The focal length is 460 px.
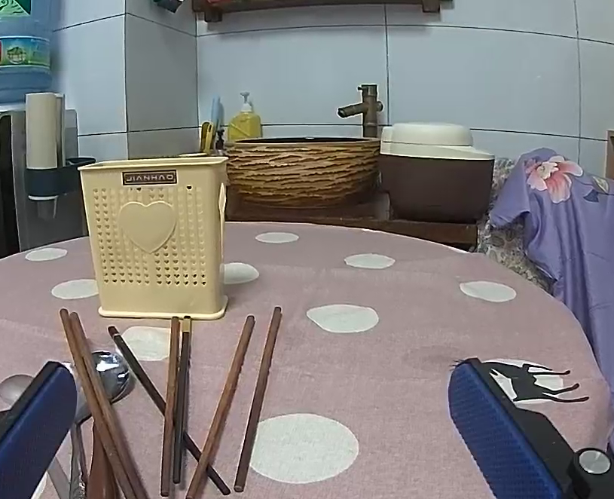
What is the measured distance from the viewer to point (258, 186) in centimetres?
98.3

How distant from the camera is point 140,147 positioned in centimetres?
108.9

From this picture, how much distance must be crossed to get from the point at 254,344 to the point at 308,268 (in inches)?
8.54

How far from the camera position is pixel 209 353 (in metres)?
0.378

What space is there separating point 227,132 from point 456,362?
1094 mm

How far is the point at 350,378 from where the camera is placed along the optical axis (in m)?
0.344

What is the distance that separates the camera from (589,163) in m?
1.183

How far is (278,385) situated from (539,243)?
2.130 feet

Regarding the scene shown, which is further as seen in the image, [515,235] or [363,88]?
[363,88]

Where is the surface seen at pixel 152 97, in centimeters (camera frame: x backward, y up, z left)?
(-112.2, 39.8, 40.0)

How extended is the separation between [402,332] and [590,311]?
524 mm

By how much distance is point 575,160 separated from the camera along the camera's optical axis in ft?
3.909

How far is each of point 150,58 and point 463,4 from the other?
0.888m

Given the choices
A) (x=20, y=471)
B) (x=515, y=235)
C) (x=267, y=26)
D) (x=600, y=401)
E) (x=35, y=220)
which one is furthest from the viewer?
(x=267, y=26)

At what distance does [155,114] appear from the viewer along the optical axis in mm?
1145

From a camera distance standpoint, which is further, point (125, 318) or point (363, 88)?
point (363, 88)

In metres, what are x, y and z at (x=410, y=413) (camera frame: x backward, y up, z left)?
(-0.298, -0.111, -0.072)

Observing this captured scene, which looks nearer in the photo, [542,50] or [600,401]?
[600,401]

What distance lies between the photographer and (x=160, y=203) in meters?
0.412

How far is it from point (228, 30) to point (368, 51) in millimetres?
433

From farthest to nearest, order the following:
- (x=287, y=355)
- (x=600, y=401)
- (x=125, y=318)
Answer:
(x=125, y=318)
(x=287, y=355)
(x=600, y=401)

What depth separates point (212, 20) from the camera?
4.241 ft

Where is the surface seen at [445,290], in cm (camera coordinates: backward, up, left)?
(-52.2, -4.8, -16.1)
